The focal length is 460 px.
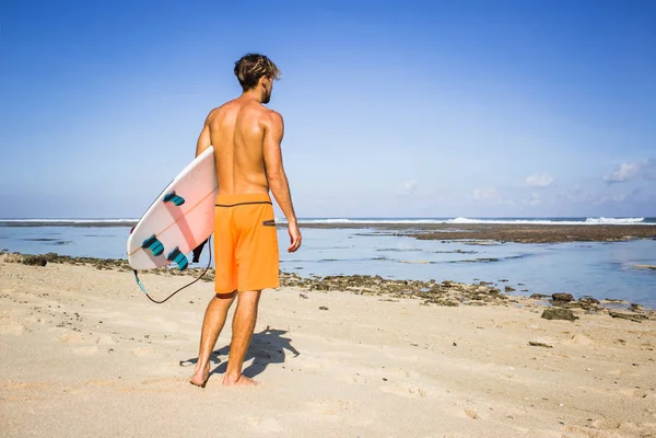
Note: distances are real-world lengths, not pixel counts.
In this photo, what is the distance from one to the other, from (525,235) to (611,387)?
3315 cm

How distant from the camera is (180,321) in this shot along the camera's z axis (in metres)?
5.90

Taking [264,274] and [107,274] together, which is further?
[107,274]

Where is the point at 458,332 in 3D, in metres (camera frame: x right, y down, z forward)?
(1.87, 1.62, 6.59)

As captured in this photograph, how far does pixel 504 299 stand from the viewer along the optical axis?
9852 millimetres

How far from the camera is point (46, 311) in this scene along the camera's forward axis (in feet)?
17.1

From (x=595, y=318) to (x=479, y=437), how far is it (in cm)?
654

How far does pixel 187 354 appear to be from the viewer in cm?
413

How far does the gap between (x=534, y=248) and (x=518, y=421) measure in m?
23.0

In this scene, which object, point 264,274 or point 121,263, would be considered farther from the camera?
point 121,263

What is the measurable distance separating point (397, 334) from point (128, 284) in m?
5.85

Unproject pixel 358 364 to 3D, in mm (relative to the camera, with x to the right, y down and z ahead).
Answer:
(286, 1380, 4395)

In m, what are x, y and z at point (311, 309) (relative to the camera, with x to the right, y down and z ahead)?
(-0.29, 1.55, 7.91)

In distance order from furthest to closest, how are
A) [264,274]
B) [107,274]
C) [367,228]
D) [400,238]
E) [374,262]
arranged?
[367,228], [400,238], [374,262], [107,274], [264,274]

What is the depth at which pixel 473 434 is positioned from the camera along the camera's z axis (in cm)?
280

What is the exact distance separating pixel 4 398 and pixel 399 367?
3.14 meters

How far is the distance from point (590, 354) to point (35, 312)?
251 inches

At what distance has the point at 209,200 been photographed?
4.09 m

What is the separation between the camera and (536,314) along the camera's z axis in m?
8.23

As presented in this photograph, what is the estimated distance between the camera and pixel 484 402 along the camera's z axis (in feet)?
11.6

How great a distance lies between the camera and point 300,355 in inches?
178

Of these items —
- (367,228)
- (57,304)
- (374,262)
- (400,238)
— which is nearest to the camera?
(57,304)

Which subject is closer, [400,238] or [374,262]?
[374,262]
